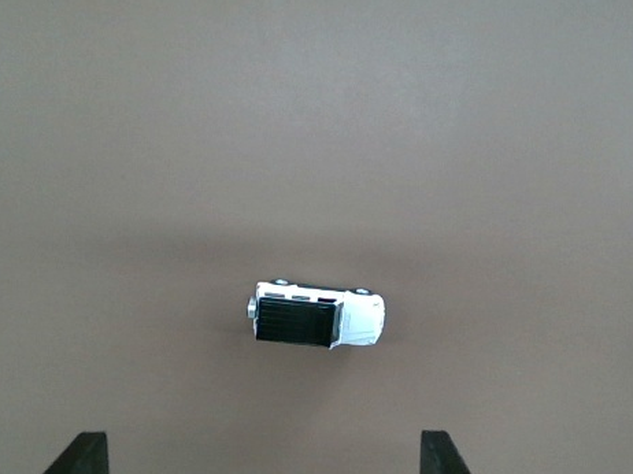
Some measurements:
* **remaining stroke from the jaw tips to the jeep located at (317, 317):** 32.5 centimeters
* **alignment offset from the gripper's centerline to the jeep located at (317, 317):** right 2.7 centimeters, down 3.6 centimeters
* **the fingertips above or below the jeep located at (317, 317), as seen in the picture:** below
